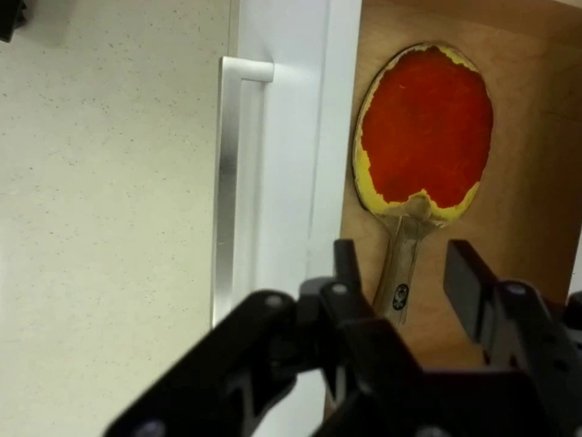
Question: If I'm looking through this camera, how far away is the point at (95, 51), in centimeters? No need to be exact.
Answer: 91 centimeters

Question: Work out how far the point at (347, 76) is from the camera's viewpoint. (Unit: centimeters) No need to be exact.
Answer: 23 centimeters

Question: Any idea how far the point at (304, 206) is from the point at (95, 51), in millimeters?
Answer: 842 millimeters

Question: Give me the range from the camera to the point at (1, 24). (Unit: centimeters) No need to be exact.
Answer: 83 centimeters

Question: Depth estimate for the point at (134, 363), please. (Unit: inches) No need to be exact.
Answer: 42 inches

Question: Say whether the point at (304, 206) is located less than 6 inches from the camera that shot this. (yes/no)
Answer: No

